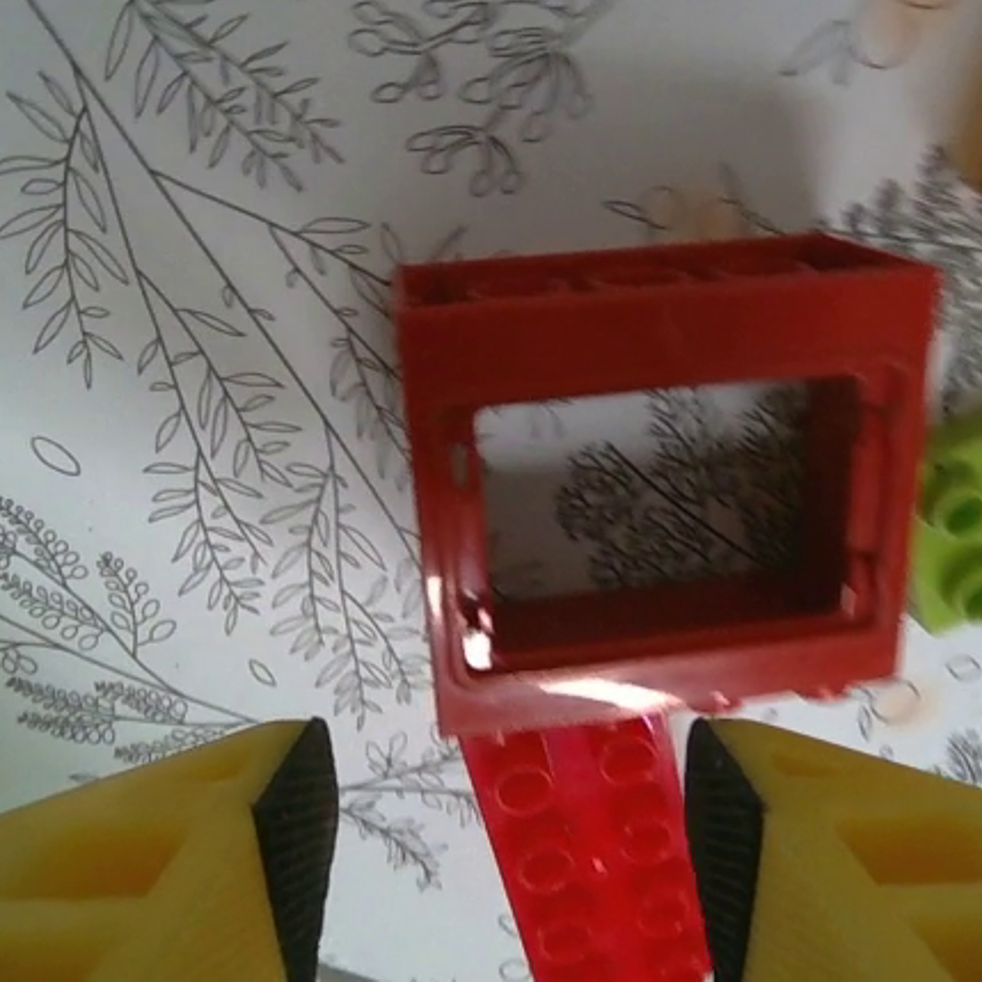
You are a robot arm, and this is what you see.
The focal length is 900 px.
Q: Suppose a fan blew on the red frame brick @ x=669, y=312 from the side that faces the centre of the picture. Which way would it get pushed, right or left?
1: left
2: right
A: 2
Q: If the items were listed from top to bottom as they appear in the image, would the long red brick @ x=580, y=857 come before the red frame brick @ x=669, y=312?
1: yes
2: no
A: 2
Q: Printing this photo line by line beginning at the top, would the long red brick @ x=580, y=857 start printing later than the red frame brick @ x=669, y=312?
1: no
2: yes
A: 2
